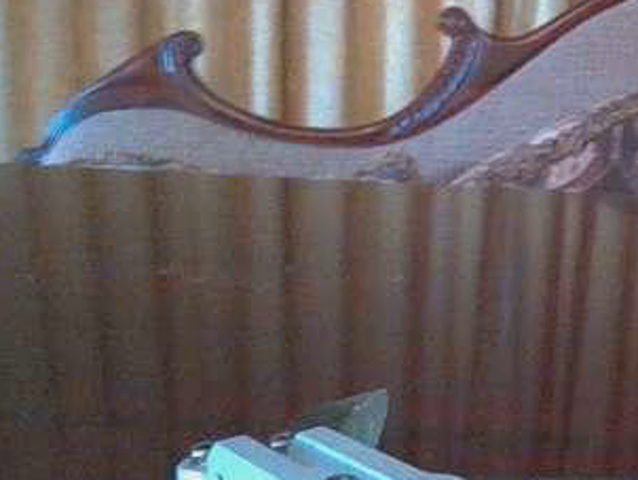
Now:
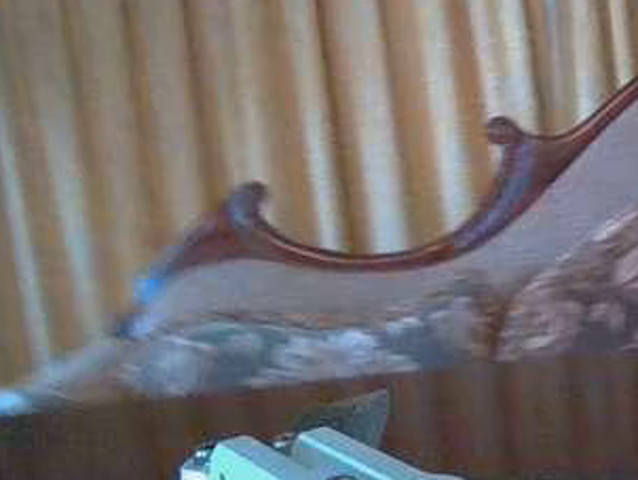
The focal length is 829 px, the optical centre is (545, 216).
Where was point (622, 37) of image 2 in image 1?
out of view
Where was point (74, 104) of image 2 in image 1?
out of view
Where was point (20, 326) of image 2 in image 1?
out of view
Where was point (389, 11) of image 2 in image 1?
out of view
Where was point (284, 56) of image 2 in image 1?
out of view
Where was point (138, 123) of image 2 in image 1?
out of view
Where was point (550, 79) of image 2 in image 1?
out of view
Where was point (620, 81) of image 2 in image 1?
out of view
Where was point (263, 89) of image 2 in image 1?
out of view
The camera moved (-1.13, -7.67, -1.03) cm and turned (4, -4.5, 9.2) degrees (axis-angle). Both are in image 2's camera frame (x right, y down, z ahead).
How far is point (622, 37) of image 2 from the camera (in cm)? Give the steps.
Same point in image 1: out of view, so can't triangulate
Depth by eye ≈ 224.7 cm
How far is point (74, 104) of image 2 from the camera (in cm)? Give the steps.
Same point in image 1: out of view, so can't triangulate
Depth by eye ≈ 226.8 cm
